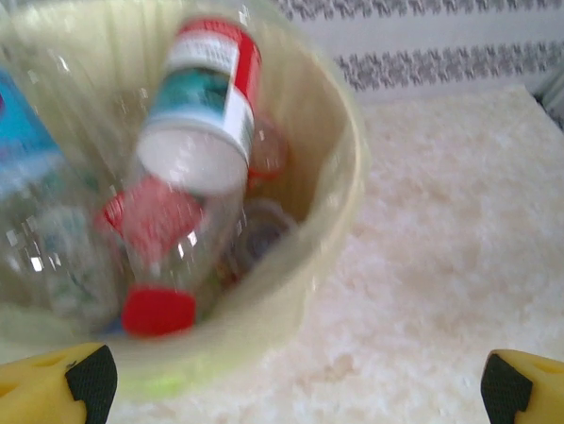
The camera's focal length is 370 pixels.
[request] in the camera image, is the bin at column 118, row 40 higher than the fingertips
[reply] Yes
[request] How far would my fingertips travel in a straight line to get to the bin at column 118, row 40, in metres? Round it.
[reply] About 0.31 metres
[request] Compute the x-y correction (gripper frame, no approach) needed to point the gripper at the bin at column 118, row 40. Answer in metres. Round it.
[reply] Left by 0.15 metres / up by 0.08 metres
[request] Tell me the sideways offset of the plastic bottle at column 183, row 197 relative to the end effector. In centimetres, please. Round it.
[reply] Left by 6 centimetres
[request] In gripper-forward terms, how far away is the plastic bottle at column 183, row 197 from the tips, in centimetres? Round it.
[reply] About 13 centimetres
